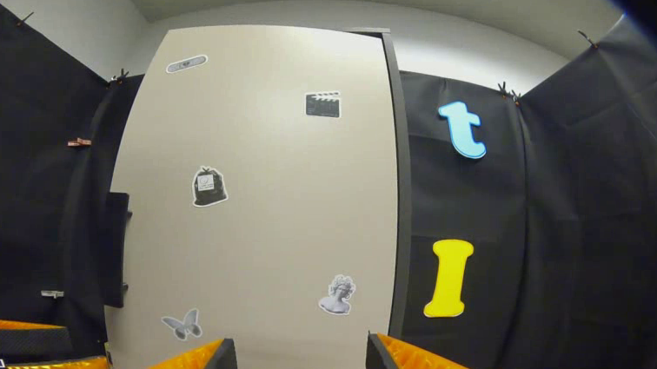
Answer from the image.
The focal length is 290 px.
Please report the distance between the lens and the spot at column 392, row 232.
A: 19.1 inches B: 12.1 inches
B
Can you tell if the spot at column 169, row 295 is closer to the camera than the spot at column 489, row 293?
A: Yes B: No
A
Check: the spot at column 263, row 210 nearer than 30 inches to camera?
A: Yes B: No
A
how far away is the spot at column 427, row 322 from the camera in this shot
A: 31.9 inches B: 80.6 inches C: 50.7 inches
A
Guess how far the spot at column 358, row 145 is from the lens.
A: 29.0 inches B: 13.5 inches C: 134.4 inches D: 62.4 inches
B
